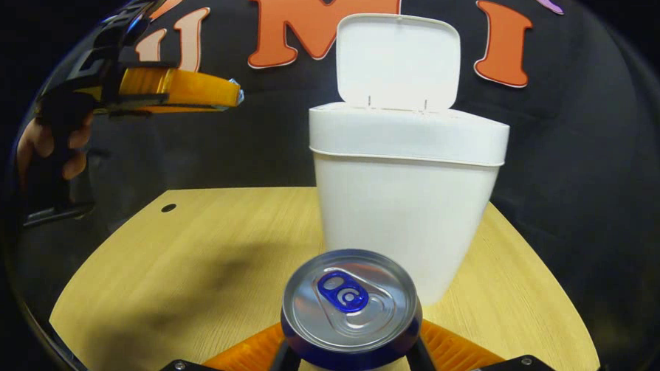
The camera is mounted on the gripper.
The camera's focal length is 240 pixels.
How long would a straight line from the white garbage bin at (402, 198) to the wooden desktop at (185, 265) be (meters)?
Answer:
0.445
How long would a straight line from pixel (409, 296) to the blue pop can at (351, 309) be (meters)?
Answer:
0.026
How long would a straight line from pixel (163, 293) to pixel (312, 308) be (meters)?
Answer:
0.419
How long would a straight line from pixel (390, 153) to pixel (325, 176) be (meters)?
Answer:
0.073
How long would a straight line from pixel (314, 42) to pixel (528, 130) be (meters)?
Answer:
0.637
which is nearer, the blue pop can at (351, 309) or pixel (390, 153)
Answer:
blue pop can at (351, 309)
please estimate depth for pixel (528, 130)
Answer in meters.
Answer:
0.510
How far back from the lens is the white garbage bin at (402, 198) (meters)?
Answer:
0.220
